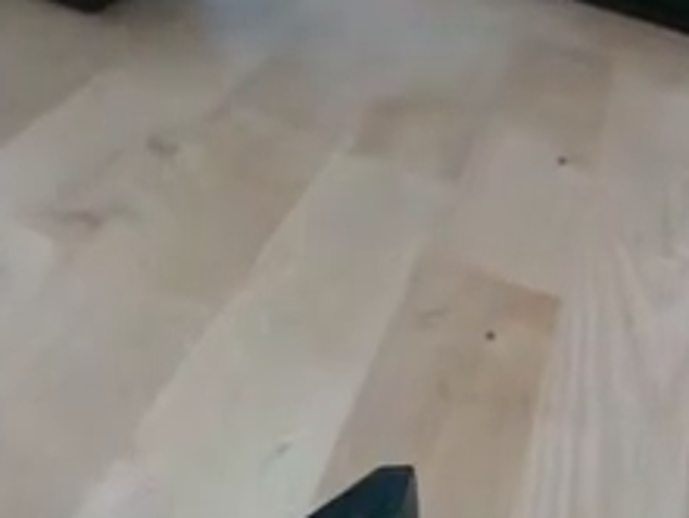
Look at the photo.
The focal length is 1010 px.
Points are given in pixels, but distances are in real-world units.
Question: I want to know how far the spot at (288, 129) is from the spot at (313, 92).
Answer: about 0.033 m

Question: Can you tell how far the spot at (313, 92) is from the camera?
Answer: about 0.409 m

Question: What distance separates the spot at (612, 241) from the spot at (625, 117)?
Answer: about 0.104 m

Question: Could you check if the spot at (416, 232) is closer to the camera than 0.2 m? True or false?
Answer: false

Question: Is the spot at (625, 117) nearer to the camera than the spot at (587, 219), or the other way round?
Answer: the spot at (587, 219)

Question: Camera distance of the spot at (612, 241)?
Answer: about 0.352 m

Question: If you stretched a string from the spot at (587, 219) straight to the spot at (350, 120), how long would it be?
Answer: about 0.099 m

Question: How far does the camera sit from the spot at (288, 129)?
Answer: about 0.382 m

